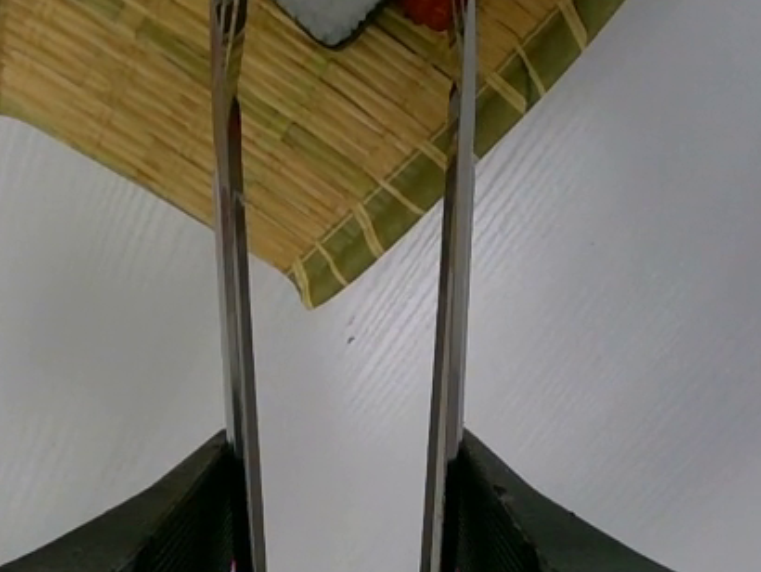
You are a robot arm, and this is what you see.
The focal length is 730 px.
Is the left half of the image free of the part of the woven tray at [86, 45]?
No.
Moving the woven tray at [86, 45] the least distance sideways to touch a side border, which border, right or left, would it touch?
Left.
